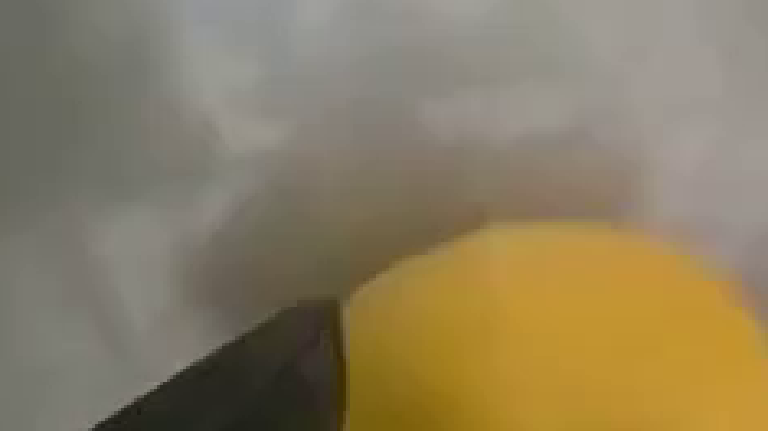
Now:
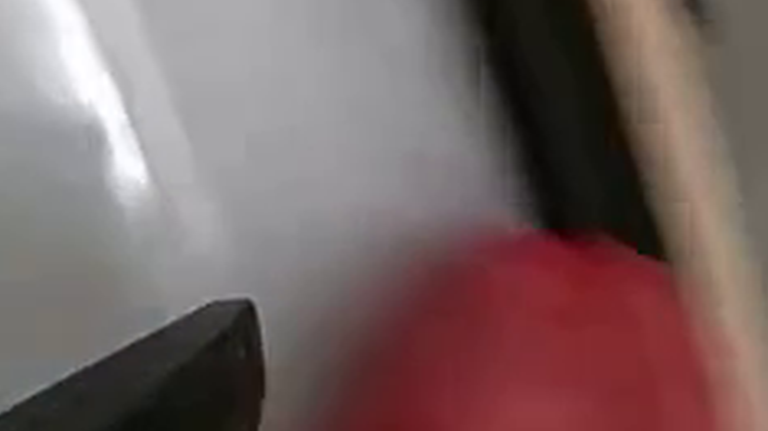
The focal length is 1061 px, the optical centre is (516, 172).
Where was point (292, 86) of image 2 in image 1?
out of view
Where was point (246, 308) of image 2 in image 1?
on the gripper
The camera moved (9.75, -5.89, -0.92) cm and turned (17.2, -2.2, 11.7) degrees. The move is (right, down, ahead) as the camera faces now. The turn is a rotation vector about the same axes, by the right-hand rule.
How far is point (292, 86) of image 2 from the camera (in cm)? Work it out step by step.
Match in image 1: out of view, so can't triangulate
Depth by eye ≈ 18.2 cm
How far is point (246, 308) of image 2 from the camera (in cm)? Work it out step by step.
Match in image 1: it moves with the camera, so can't triangulate
Depth by eye ≈ 10.4 cm
